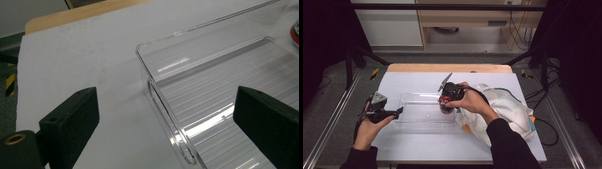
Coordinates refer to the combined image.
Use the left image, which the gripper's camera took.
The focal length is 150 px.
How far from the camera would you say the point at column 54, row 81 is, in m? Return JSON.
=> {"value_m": 0.237}
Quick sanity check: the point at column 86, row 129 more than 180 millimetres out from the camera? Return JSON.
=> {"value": false}
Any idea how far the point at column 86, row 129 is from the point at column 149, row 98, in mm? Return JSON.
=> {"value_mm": 141}
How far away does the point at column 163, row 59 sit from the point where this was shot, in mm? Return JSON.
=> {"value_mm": 255}
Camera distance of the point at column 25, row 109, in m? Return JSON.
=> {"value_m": 0.210}
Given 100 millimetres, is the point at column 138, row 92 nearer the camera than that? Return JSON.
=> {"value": false}
